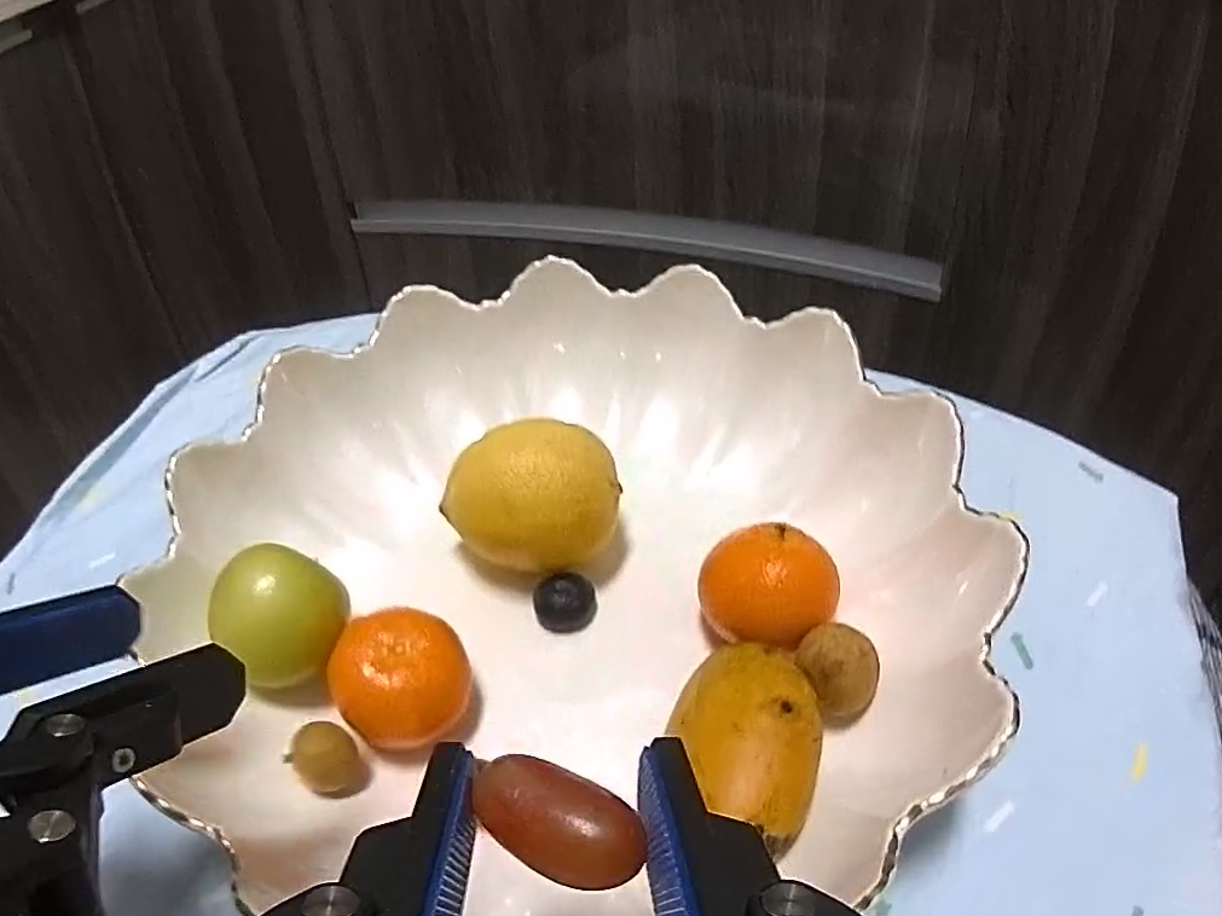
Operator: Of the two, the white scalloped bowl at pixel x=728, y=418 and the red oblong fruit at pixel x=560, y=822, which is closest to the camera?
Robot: The red oblong fruit is nearer.
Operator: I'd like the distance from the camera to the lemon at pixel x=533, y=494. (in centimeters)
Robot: The camera is 24.1 centimeters from the lemon at pixel x=533, y=494.
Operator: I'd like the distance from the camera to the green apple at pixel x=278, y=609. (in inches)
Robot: 8.6 inches or so.
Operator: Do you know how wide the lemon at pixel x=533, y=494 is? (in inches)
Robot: That'd be about 2.3 inches.
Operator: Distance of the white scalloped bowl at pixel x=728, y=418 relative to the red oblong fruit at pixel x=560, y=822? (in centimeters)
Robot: It's about 22.3 centimeters.
